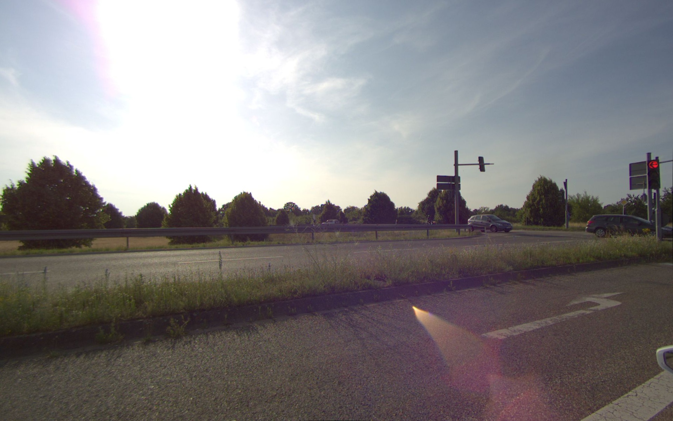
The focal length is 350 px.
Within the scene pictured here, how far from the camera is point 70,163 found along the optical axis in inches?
819

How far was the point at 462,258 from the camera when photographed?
27.0 ft

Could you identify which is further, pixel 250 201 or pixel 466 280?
pixel 250 201

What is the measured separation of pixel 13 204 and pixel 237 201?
2628 centimetres

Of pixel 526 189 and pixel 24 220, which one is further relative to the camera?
pixel 526 189

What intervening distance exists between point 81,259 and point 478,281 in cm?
1024

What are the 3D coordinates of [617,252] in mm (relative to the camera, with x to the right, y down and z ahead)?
(9023, 1228, 11190)

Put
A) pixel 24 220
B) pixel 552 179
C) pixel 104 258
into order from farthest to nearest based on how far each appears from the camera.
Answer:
pixel 552 179, pixel 24 220, pixel 104 258

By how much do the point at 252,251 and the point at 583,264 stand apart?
32.9 ft

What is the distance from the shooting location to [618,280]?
7662 millimetres

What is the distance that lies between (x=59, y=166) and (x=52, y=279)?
17.3 metres

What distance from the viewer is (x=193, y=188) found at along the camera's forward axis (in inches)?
1232

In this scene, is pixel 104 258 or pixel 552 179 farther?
pixel 552 179

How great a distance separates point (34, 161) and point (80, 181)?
2.46m

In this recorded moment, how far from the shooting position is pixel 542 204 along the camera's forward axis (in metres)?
51.2

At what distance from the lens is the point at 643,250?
11.8 m

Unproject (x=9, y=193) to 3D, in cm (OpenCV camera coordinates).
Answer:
(-1709, -95, 1789)

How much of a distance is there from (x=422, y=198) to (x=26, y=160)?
68354 mm

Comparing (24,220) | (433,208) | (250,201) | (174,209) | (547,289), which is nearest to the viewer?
(547,289)

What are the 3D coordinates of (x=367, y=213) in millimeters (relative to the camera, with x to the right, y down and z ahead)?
(5895, -12, 71756)

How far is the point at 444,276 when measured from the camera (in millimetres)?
7158

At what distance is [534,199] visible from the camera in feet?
171

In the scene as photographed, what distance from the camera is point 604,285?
7147 mm
